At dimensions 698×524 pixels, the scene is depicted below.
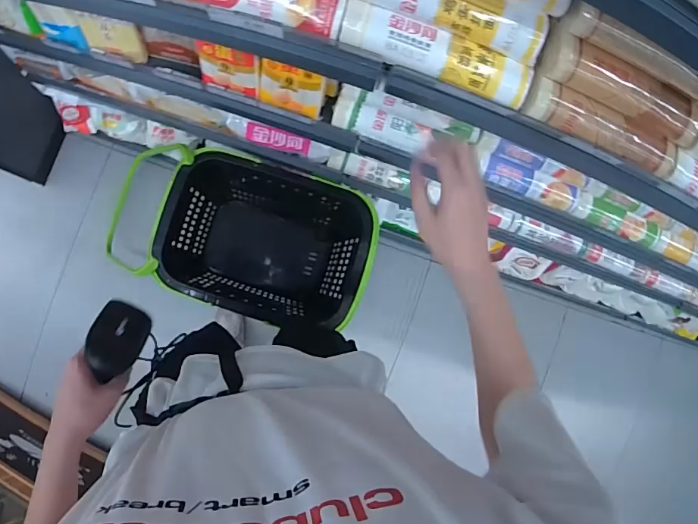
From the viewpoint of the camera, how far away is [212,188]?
1332mm

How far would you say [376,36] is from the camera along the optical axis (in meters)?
0.49

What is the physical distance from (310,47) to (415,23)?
137 mm

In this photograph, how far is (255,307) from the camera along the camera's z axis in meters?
1.15

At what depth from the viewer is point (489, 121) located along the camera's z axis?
573 millimetres

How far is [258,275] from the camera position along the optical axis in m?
1.51

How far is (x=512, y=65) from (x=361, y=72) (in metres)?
0.19

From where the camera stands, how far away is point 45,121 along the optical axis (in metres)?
1.25

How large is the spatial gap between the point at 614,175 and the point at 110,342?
708 millimetres

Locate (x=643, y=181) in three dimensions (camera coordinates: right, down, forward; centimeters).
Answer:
(45.0, -8.9, 58.5)

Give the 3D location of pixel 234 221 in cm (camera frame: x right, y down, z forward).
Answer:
(-36.5, -12.6, 144.2)

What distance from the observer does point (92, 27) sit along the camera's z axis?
0.71m

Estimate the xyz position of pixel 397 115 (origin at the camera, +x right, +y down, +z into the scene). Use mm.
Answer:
(90, -244, 767)

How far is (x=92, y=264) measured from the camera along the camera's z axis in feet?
5.13

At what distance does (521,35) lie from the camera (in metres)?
0.45
